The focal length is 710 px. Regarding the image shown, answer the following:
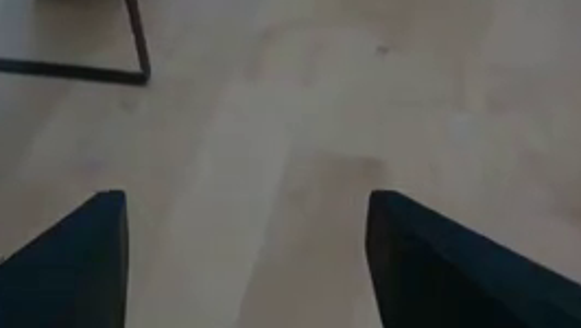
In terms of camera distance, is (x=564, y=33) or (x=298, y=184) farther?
(x=564, y=33)

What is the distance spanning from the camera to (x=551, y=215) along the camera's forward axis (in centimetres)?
34.0

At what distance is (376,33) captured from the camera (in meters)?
0.441

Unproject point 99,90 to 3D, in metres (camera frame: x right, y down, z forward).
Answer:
(-0.115, -0.044, 0.411)

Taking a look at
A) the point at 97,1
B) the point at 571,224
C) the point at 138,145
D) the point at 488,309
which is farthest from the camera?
the point at 97,1

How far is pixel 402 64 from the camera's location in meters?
0.419

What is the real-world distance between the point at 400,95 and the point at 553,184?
9.1 cm

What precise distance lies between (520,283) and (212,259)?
9.98 inches

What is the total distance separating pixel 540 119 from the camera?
38.4cm

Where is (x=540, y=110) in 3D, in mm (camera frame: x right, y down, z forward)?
(128, -29, 388)

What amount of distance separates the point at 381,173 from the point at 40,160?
17.9cm

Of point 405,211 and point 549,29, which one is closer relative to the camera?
point 405,211

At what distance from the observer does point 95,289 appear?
0.270ft

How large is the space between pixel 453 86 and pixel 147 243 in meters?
0.191

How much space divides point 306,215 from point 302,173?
2.7 centimetres

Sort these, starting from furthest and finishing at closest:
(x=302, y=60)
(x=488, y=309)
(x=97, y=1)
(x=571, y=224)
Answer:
(x=97, y=1)
(x=302, y=60)
(x=571, y=224)
(x=488, y=309)

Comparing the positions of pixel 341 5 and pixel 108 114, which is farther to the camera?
pixel 341 5

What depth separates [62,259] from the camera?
79mm

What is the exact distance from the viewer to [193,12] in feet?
1.532

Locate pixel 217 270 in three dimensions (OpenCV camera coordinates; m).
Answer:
(-0.034, 0.047, 0.320)

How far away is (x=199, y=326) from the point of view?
29.9 cm

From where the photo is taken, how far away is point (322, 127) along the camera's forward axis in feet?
1.260

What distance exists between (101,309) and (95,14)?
1.371 feet
